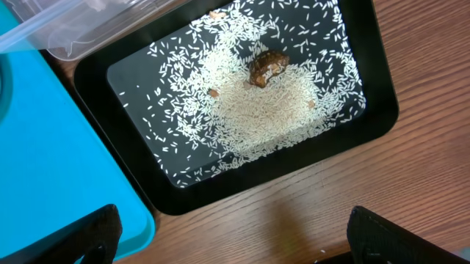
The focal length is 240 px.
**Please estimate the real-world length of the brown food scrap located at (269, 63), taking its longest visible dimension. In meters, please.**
It's 0.040 meters long.

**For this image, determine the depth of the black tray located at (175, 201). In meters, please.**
0.286 meters or so.

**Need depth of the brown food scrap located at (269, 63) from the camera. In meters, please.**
I'd estimate 0.225 meters.

